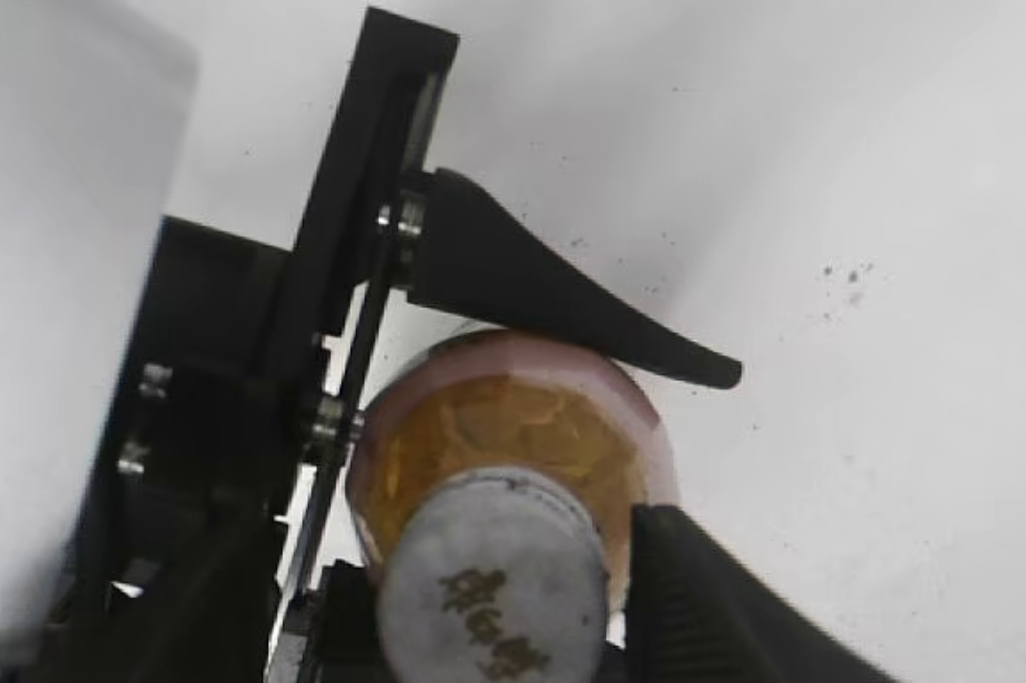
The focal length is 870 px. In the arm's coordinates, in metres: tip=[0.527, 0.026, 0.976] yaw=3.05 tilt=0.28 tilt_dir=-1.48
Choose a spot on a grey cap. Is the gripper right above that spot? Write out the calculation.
Grey cap: pixel (495, 587)
Going straight down, the gripper lands at: (452, 577)
Offset right in the image ~ 0.005 m
Offset up in the image ~ 0.000 m
Image right, in the arm's axes = (cos(yaw), sin(yaw)) = (cos(3.05), sin(3.05)) = (-0.996, 0.091)
Image up, in the arm's axes = (-sin(yaw), cos(yaw)) = (-0.091, -0.996)
Move = offset right * image right + offset up * image up = 0.005 * (-0.996, 0.091) + 0.000 * (-0.091, -0.996) = (-0.005, 0.000) m
Target = tip + move = (0.527, 0.026) + (-0.005, 0.000) = (0.522, 0.026) m
Length of the move = sqrt((-0.005)**2 + 0.000**2) = 0.005 m
Lined up (within 0.02 m)? 0.005 < 0.02, so yes
